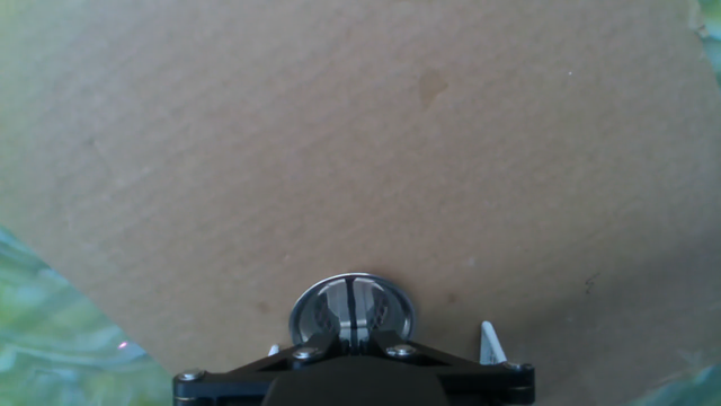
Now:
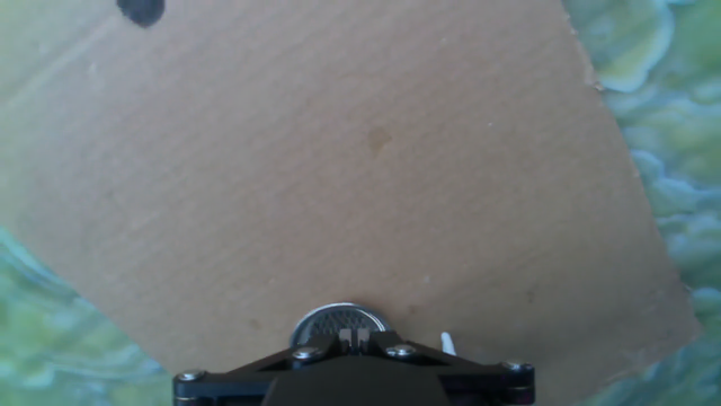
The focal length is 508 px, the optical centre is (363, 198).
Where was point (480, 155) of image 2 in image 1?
[553, 112]
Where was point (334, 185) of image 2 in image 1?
[370, 143]
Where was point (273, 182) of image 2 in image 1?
[296, 135]
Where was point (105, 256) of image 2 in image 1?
[82, 220]
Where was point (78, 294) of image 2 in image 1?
[47, 266]
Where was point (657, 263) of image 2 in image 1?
out of view
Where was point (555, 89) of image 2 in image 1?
[654, 33]
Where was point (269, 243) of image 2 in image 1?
[287, 211]
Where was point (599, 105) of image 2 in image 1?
[702, 57]
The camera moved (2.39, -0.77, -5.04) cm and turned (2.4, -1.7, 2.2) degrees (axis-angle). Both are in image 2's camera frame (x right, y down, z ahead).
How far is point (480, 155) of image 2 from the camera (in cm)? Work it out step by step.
Same point in image 1: (553, 112)
Lens distortion: small
Corrected for the turn = (553, 112) rotated by (-2.4, 1.7, -2.2) degrees = (566, 125)
Shift in x = 566 - 480 = 86 px
Pixels from centre = 566 - 363 = 203 px
Depth = (focal length * move right - pixels from centre * move ahead) / shift = (508 * 2.39 - 203 * (-5.04)) / 86 = (1214.12 - (-1023.12)) / 86 = 2237.24 / 86 = 26.0 cm
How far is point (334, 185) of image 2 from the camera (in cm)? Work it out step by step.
Same point in image 1: (370, 143)
Lens distortion: small
Corrected for the turn = (370, 143) rotated by (-2.4, 1.7, -2.2) degrees = (383, 164)
Shift in x = 383 - 334 = 49 px
Pixels from centre = 383 - 363 = 20 px
Depth = (focal length * move right - pixels from centre * move ahead) / shift = (508 * 2.39 - 20 * (-5.04)) / 49 = (1214.12 - (-100.8)) / 49 = 1314.92 / 49 = 26.8 cm
